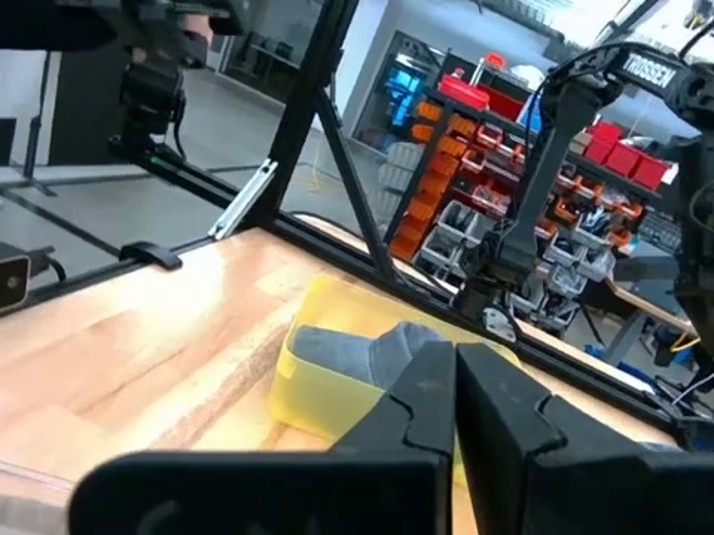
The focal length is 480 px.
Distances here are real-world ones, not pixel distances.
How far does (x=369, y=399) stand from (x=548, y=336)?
517 mm

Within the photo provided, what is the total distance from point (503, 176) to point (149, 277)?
181.1cm

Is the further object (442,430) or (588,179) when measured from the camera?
(588,179)

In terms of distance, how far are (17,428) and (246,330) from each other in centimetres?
20.8

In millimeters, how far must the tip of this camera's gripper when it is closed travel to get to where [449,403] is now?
38

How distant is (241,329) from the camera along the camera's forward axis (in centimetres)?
49.2

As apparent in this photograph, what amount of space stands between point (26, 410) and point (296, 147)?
48.9 cm

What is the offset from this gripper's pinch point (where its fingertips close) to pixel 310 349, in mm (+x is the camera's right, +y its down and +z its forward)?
(-62, 54, 324)

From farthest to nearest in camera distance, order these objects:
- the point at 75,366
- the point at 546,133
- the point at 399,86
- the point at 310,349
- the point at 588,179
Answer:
1. the point at 399,86
2. the point at 588,179
3. the point at 546,133
4. the point at 310,349
5. the point at 75,366

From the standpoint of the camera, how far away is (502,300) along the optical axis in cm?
71.2

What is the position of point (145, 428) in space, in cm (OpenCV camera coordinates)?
(-14.3, 11.0, 34.3)

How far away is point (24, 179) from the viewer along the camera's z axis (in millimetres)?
2174

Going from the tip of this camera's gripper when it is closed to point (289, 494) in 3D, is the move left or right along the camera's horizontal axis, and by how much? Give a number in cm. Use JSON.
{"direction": "left", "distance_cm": 2.6}

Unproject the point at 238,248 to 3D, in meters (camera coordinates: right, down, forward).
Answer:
(-0.151, -0.024, 0.647)

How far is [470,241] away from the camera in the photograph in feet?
6.615

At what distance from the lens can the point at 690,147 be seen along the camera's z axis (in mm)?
425

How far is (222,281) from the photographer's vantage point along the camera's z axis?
0.559 meters

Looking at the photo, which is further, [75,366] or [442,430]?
[75,366]

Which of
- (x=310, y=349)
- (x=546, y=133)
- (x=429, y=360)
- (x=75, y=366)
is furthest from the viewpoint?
(x=546, y=133)

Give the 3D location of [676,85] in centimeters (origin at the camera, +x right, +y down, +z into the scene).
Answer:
(33.0, -18.9, 46.6)

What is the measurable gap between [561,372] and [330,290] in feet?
1.184

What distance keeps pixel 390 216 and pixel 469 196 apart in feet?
1.425

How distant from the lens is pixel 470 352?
0.089 metres

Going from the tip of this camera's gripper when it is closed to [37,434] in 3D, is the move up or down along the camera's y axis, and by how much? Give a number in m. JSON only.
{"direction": "down", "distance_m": 0.083}

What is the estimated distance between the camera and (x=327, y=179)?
356.8cm

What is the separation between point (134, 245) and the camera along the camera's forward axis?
0.542 m

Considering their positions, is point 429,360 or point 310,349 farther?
point 310,349
